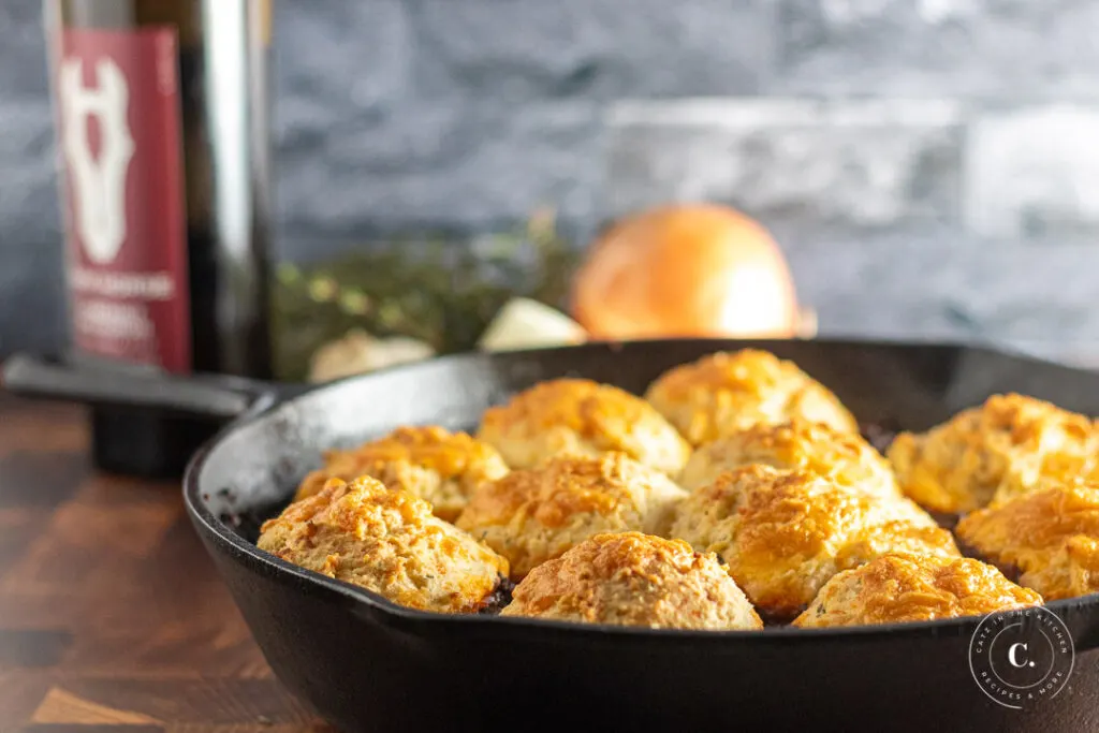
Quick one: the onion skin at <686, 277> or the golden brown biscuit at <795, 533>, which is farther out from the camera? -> the onion skin
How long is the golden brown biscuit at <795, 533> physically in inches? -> 2.6 in
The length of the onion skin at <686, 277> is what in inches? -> 3.2 in
